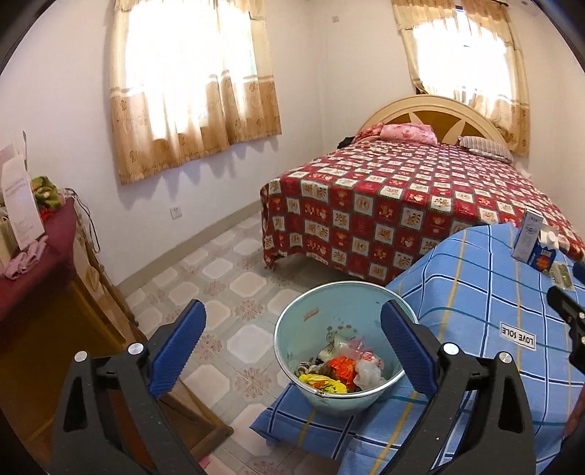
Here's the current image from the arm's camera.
Q: Depth to pixel (149,327), please. Use meters.
A: 1.026 m
Q: Camera-to-pixel (337,310) range, in meters?
A: 0.427 m
Q: From the camera, how far is the basin located at (304,351), in meters?
A: 0.420 m
